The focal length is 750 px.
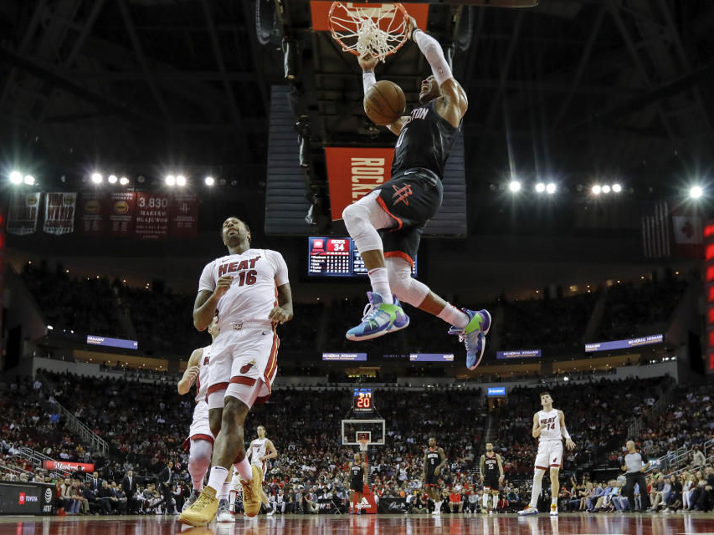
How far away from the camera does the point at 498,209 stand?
146 feet

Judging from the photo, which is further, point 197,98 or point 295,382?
point 295,382

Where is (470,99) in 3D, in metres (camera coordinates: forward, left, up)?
(33.51, -5.09, 7.51)

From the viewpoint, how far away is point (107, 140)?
37.9m

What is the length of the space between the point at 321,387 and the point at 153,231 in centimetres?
1838

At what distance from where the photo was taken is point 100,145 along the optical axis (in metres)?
38.2

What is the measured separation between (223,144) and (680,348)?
28.2m

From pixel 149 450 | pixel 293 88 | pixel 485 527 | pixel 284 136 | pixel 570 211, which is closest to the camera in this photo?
pixel 485 527

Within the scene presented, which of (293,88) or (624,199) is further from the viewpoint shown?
(624,199)

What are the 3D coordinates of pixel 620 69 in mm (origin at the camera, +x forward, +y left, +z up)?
(31767, -11227, 8428)

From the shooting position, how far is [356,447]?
3576 centimetres

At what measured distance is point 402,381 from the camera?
4864 cm

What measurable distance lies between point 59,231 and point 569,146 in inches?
952

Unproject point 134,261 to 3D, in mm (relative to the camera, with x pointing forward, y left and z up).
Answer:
(46511, 13709, 386)

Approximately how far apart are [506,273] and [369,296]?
4335 cm

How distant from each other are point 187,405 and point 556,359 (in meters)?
22.4

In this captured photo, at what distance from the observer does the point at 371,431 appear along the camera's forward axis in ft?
97.0

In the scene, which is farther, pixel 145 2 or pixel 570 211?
pixel 570 211

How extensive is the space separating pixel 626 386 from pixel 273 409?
19.8 meters

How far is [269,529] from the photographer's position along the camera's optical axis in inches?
268

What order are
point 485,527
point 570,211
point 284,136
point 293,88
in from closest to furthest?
point 485,527 < point 293,88 < point 284,136 < point 570,211

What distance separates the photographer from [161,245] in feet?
152

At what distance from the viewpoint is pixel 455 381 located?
160 feet
